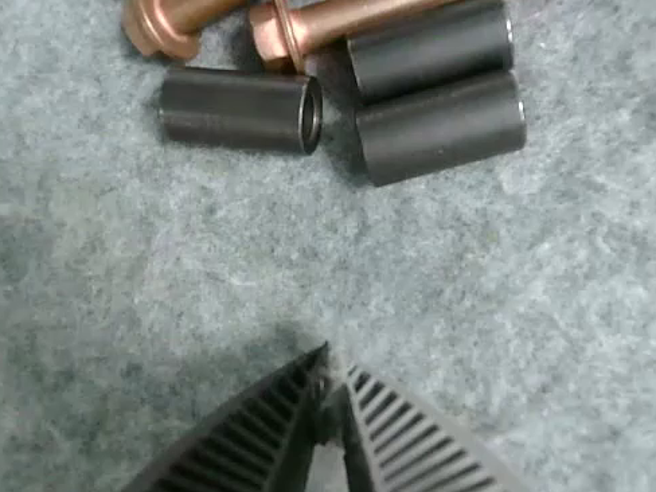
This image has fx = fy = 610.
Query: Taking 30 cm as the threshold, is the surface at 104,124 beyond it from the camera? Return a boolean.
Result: False
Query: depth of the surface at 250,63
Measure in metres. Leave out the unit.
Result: 0.15
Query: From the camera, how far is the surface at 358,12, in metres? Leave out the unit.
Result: 0.14
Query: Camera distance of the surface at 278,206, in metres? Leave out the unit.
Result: 0.14
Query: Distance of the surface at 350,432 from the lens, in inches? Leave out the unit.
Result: 4
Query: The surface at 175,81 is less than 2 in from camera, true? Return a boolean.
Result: False
